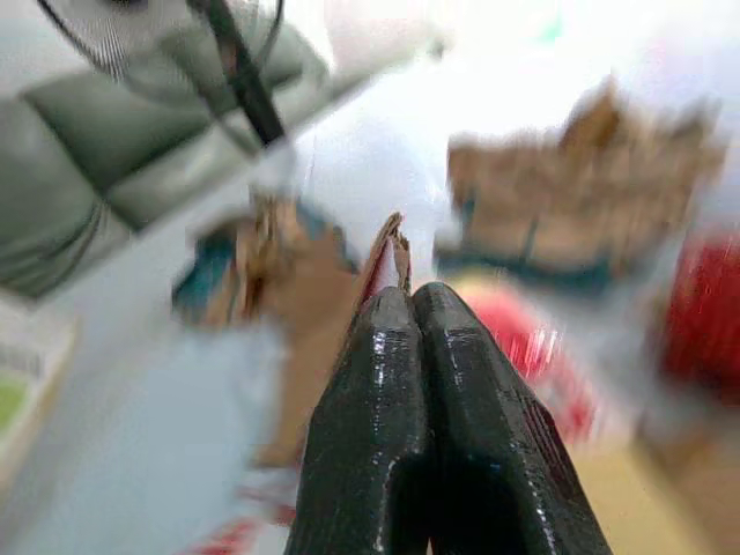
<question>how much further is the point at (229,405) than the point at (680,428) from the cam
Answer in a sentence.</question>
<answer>The point at (229,405) sits 7.5 cm further back.</answer>
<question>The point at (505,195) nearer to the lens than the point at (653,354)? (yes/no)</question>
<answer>no</answer>
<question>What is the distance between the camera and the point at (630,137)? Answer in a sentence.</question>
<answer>The point at (630,137) sits about 25.3 cm away.</answer>
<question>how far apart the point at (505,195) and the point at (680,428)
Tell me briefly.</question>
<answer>Just about 13.8 cm.</answer>
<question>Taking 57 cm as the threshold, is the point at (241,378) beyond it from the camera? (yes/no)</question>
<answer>no</answer>
